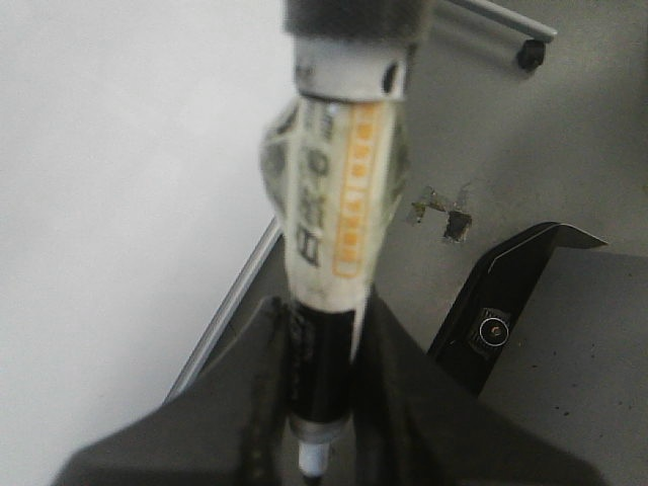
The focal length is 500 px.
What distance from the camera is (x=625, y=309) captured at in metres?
0.638

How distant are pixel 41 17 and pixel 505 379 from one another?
77.8cm

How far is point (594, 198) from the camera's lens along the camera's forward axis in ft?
3.631

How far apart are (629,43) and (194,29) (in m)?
1.201

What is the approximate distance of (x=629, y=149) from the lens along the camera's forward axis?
1125mm

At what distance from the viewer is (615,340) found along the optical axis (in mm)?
624

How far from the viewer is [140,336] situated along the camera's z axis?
1.282 ft

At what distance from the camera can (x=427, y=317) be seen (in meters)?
1.094

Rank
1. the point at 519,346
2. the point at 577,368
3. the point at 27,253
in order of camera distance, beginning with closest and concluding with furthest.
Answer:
1. the point at 27,253
2. the point at 577,368
3. the point at 519,346

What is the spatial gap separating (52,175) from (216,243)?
14.2 cm

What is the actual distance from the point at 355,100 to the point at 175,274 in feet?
1.142

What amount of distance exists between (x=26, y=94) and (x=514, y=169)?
3.453ft

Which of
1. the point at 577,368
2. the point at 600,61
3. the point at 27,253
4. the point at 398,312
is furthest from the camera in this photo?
the point at 600,61

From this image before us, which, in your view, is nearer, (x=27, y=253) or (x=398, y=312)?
(x=27, y=253)

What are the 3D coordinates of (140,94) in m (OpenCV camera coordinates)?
(-0.121, -0.082, 0.327)

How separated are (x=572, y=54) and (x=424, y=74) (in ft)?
1.140

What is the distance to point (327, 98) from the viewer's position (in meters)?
0.077

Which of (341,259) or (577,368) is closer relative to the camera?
(341,259)

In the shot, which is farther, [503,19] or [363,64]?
[503,19]

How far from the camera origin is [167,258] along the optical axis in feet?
1.264

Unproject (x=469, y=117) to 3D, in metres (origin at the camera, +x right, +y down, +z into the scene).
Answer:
(0.342, -0.243, 1.181)

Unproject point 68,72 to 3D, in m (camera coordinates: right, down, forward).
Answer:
(-0.149, -0.086, 0.291)

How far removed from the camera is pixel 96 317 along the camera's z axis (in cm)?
35.7
